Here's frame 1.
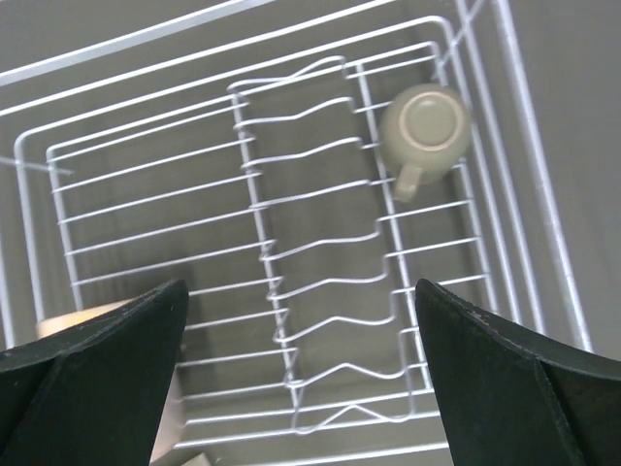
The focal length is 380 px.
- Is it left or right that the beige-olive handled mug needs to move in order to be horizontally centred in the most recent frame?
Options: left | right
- left
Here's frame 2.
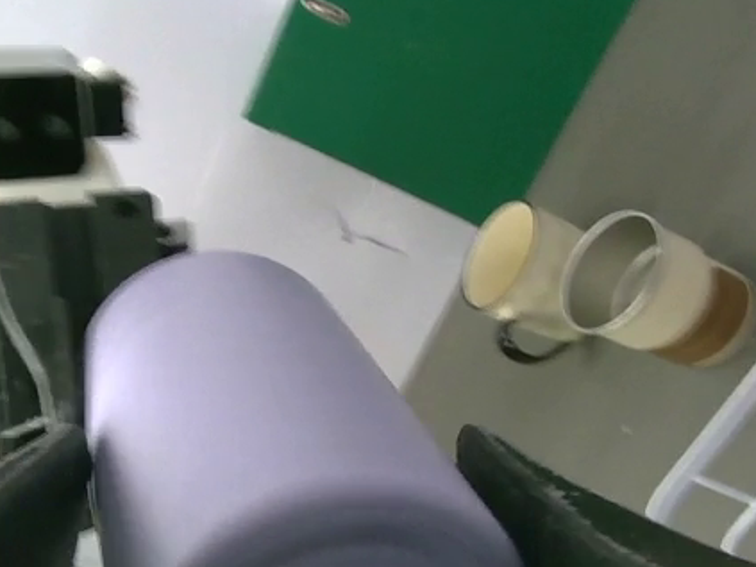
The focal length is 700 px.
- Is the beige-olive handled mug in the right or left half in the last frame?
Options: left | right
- right
